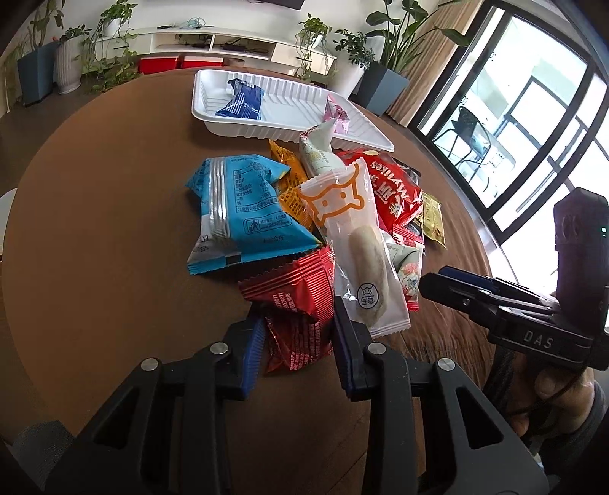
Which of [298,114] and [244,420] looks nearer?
[244,420]

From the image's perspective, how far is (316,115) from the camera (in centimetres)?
34.9

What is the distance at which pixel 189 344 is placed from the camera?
11.4 cm

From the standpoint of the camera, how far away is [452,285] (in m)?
0.135

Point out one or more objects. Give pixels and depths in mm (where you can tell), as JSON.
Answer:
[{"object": "red packet", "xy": [300, 304], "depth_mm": 93}, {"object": "tray", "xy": [213, 114]}]

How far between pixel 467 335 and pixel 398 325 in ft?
0.433

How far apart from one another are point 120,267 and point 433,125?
2.978 metres

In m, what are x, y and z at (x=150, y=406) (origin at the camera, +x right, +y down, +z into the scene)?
(-0.042, 0.047, 0.046)

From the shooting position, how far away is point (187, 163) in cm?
19.1

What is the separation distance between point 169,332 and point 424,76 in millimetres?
2822

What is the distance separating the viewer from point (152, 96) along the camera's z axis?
245mm

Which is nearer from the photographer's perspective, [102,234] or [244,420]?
[244,420]

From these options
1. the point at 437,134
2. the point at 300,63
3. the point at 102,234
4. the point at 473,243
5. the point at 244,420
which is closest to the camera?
the point at 244,420

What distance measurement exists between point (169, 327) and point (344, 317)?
0.097 meters

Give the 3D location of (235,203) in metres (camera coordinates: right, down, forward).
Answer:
(-0.037, -0.024, 0.138)

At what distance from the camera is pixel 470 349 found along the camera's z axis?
0.177m

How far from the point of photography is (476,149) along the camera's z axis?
5.933ft

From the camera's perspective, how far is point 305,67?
1543 millimetres
